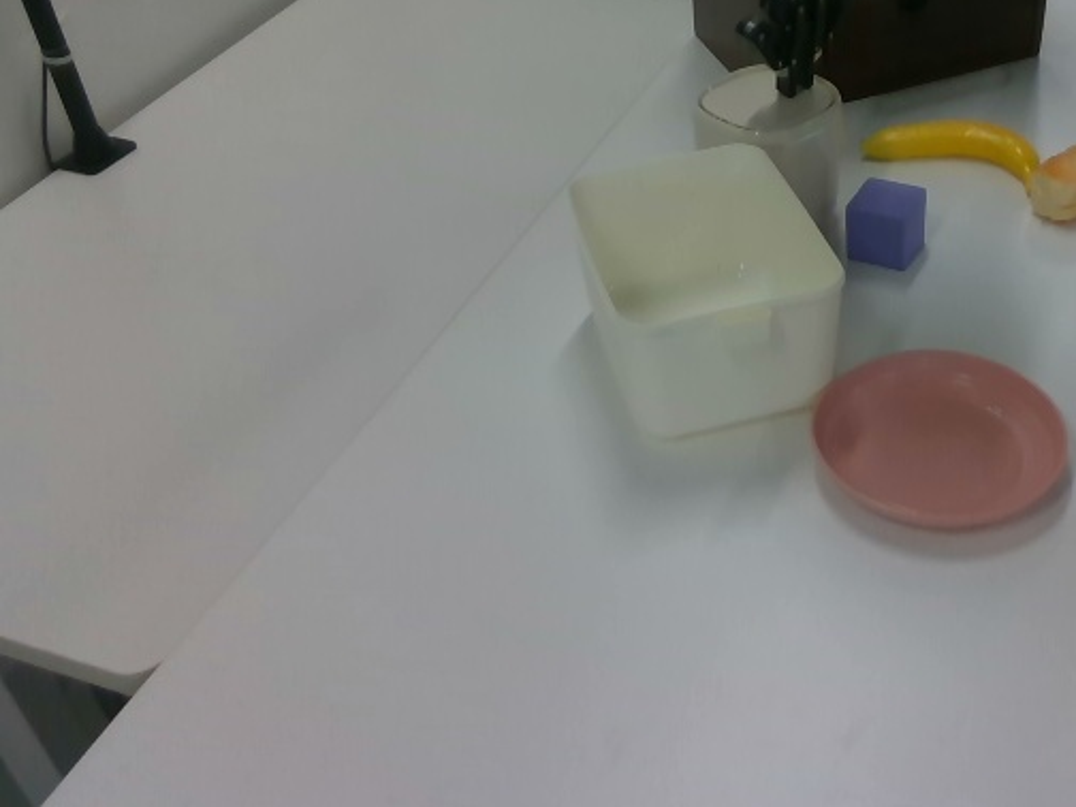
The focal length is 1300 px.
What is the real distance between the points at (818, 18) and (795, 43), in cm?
3.2
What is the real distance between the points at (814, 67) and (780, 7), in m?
0.098
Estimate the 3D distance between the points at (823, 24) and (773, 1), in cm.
6.9
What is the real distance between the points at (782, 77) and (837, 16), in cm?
7.6
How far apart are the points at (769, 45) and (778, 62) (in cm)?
2.6
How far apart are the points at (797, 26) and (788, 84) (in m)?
0.071
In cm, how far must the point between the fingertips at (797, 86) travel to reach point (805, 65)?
2.3
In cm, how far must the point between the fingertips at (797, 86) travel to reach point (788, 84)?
2.4
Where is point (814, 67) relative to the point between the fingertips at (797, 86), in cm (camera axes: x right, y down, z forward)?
1.5, -1.6, -1.7
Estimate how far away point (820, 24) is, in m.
1.197
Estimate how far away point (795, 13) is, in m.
1.168
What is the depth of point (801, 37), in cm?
118.9
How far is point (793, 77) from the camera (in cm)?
122.5
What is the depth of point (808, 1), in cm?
117.5
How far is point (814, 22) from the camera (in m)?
1.203
